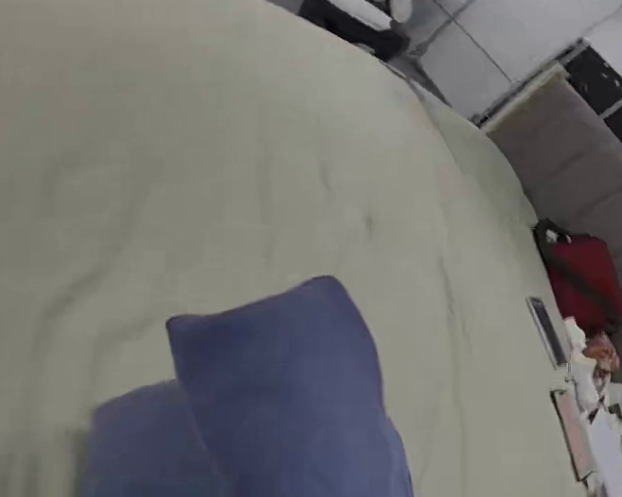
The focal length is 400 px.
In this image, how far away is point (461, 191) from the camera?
77.7cm

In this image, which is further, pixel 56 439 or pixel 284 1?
pixel 284 1

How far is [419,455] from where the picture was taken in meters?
0.328

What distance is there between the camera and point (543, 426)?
48.7 centimetres

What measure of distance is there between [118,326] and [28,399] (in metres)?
0.081

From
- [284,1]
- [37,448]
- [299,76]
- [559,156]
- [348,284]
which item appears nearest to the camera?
[37,448]

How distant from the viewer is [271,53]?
2.189 ft

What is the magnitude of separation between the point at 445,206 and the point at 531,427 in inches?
15.53

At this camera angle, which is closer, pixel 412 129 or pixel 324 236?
pixel 324 236

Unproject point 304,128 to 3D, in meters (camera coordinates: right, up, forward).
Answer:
(-0.009, 0.172, 0.558)

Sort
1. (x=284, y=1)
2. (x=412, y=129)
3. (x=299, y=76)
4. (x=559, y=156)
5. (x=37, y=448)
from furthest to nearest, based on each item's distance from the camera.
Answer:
(x=284, y=1) → (x=559, y=156) → (x=412, y=129) → (x=299, y=76) → (x=37, y=448)

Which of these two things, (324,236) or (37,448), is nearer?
(37,448)

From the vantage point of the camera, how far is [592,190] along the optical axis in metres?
0.907

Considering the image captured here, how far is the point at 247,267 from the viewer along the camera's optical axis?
348mm

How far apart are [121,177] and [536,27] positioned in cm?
305.5

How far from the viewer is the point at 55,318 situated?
23.0cm

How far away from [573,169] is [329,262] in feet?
3.098

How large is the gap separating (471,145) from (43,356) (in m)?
1.106

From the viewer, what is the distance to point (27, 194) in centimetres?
26.8

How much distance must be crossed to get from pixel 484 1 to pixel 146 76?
3.283 metres

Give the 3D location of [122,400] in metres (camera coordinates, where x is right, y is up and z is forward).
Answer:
(-0.121, -0.092, 0.222)

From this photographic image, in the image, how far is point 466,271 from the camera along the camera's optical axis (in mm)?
588

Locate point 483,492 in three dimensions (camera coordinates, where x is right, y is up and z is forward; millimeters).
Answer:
(186, -255, 345)
